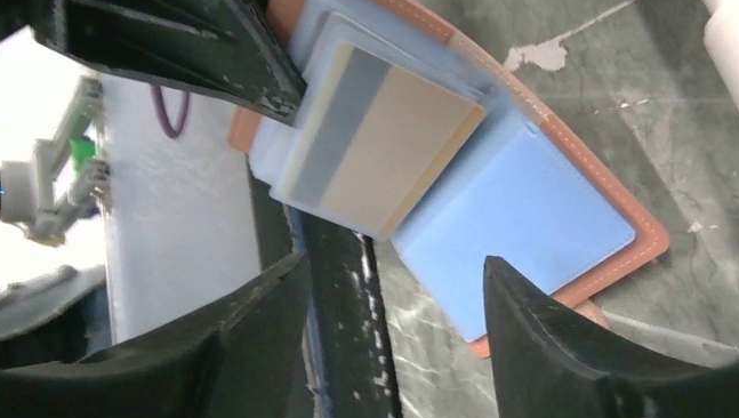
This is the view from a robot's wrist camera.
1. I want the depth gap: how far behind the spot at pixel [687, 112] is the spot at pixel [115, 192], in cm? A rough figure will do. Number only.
52
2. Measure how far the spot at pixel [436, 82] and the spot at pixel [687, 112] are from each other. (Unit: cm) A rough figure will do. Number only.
8
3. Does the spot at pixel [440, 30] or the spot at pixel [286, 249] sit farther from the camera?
spot at pixel [286, 249]
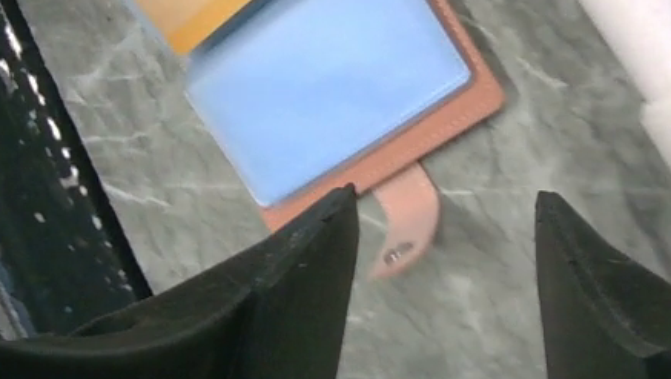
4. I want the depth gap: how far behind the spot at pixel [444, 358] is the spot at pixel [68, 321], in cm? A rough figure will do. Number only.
8
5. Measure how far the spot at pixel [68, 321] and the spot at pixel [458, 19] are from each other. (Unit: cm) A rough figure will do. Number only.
23
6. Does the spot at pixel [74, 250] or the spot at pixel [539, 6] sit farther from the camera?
spot at pixel [74, 250]
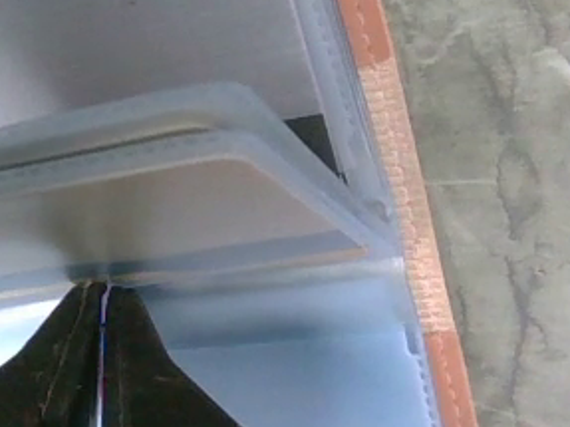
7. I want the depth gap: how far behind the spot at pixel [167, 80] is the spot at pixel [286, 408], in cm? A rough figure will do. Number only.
3
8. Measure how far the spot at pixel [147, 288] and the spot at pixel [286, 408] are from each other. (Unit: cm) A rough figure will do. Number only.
3
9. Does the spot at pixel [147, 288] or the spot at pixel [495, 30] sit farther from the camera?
spot at pixel [147, 288]
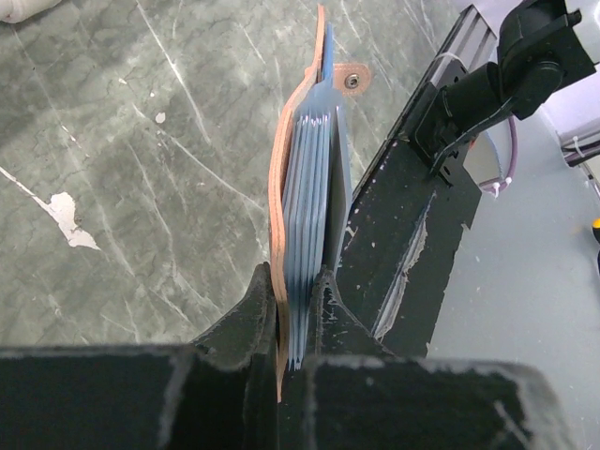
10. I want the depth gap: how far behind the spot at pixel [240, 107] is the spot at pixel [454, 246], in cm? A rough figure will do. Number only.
10
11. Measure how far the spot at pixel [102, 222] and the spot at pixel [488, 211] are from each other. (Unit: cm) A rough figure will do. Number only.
40
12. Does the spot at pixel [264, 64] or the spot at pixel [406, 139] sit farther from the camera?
spot at pixel [406, 139]
